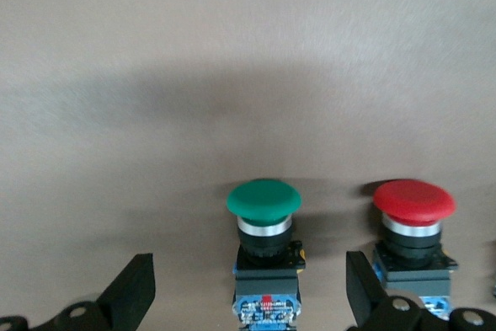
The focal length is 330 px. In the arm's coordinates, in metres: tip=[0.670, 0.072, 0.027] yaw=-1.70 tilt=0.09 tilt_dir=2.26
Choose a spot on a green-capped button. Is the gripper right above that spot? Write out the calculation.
Green-capped button: at (265, 252)
Where the gripper would land: (251, 252)
Error right in the image ≈ 0.008 m
Error up in the image ≈ 0.000 m
Image right, in the arm's axes = (cos(yaw), sin(yaw)) = (cos(-1.70), sin(-1.70)) = (-0.129, -0.992)
Image up, in the arm's axes = (-sin(yaw), cos(yaw)) = (0.992, -0.129)
Move = error right × image right + error up × image up = 0.008 × (-0.129, -0.992) + 0.000 × (0.992, -0.129) = (-0.001, -0.008) m
New position = tip + move = (0.670, 0.072) + (-0.001, -0.008) = (0.669, 0.064) m
Length of the move = √((-0.001)² + (-0.008)²) = 0.008 m
Lined up (within 0.02 m)? 0.008 < 0.02, so yes
